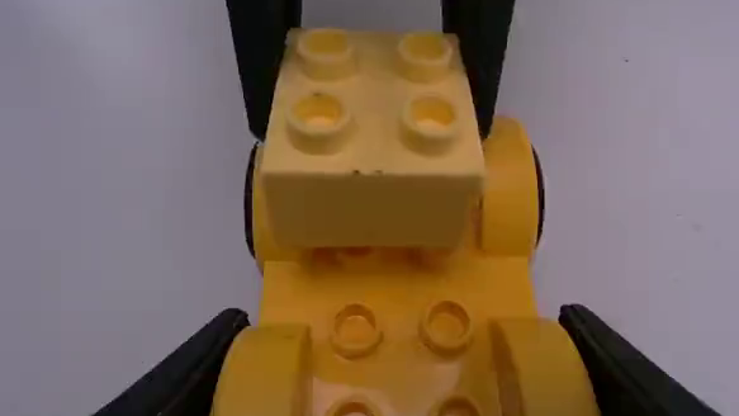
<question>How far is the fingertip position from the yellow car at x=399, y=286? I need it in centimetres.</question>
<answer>1.3 centimetres</answer>
